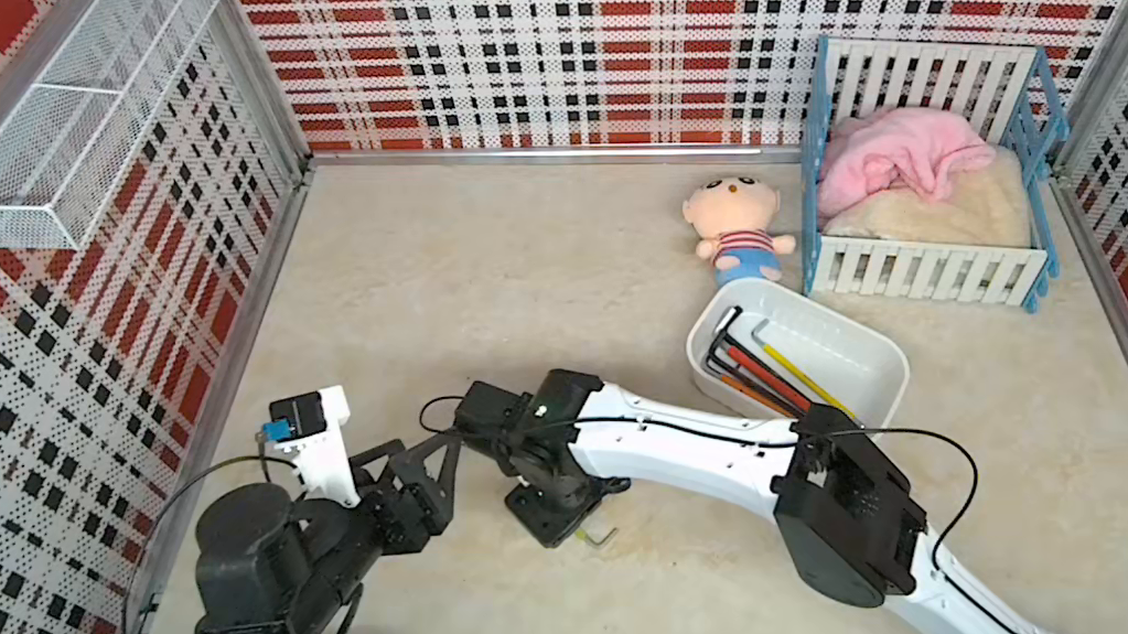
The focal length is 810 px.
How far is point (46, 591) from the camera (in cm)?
75.9
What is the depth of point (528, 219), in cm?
115.5
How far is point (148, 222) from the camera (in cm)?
92.1
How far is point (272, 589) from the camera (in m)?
0.506
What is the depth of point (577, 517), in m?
0.794
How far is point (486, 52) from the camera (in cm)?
115.6
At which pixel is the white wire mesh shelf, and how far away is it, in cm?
(42, 181), 69.5 cm
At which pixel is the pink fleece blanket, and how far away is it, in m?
(870, 148), 1.008 m
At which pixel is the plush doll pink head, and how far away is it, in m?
(734, 216), 1.061 m
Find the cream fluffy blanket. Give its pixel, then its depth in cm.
(990, 207), 105.9 cm
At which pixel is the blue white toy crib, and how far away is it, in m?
(927, 167), 1.015 m
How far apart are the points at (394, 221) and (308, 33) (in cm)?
28.1
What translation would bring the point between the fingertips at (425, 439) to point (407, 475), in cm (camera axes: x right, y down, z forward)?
1.1, 0.5, -9.0
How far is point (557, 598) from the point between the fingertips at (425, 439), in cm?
25.6
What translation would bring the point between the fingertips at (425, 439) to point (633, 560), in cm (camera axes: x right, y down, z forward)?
17.9, 16.9, 15.6
